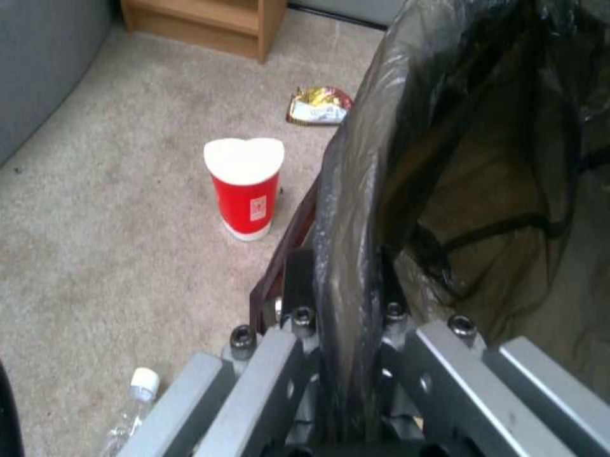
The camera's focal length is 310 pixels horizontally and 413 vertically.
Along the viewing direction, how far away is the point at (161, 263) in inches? roughly 19.9 in
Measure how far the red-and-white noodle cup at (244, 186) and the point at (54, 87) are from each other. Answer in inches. roughly 19.5 in
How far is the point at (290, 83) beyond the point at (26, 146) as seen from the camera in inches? roughly 9.2 in
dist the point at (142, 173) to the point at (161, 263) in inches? roughly 6.6 in
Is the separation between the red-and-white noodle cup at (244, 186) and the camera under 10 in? no
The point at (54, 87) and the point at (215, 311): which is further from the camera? the point at (54, 87)
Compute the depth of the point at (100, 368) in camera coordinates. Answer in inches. roughly 16.3 in
